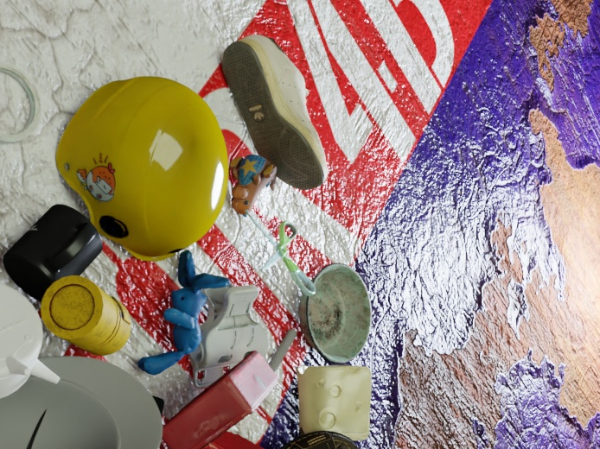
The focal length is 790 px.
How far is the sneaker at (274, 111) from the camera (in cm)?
117.1
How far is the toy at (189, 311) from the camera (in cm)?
102.6
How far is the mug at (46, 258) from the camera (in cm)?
89.6
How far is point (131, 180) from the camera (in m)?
0.91
